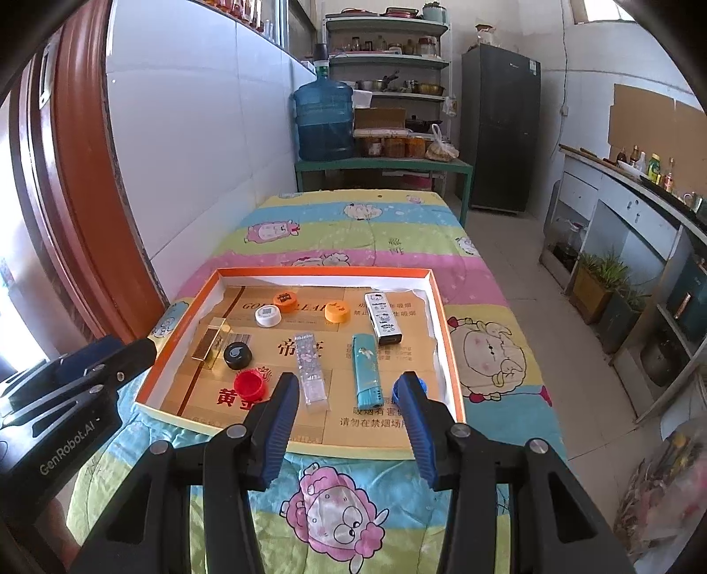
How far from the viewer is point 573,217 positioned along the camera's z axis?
3.515 feet

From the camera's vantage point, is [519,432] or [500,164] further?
[500,164]

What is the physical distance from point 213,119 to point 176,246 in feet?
0.992

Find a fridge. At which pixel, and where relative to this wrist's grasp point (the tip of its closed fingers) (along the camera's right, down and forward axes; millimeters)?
(501,128), offset (1171, -1447, 1404)

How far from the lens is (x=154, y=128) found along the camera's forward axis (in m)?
0.263

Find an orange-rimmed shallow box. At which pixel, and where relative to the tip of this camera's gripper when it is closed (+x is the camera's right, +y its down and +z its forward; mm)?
(318,270), offset (-45, -86, 223)

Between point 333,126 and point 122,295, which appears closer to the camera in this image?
point 122,295

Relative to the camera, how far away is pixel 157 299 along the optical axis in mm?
340

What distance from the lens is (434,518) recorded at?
0.502 ft

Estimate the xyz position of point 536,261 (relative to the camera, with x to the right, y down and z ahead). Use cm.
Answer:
(117.6, -30.3, 141.9)

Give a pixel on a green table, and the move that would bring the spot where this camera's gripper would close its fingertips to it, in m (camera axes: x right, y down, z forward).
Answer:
(380, 163), offset (0.127, -0.686, 0.954)

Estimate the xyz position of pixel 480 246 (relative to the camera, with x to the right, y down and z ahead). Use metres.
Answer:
(0.813, -0.396, 1.550)

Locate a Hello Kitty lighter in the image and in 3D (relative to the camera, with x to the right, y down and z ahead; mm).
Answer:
[383,317], at (36, 10, 300)

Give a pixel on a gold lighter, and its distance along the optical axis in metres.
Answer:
(211, 342), 0.267 metres

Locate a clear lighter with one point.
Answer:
[312,370]

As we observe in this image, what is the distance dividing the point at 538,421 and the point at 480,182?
2.207 meters

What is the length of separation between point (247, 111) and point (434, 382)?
78.4 cm

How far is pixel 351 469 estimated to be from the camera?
0.188m

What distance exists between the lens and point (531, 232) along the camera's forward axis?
1.745 meters

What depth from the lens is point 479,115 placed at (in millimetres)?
1496

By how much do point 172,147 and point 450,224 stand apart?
56.4cm

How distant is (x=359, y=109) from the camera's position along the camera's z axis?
3.393ft

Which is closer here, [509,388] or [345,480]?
[345,480]
